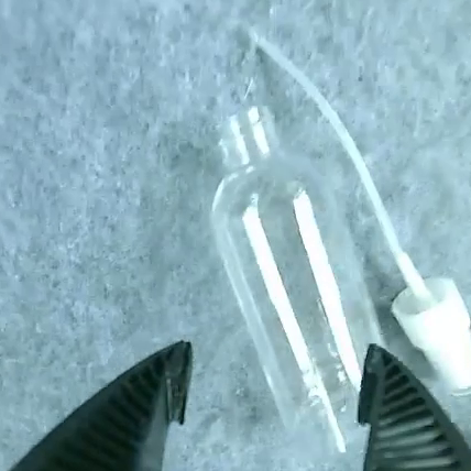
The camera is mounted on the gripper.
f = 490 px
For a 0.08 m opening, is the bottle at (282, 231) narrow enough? Yes.
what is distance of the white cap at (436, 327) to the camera Roughly 17.3 cm.
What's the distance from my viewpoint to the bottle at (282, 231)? Roughly 18.2 cm.
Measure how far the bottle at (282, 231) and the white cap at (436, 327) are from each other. Roughly 6.3 cm.
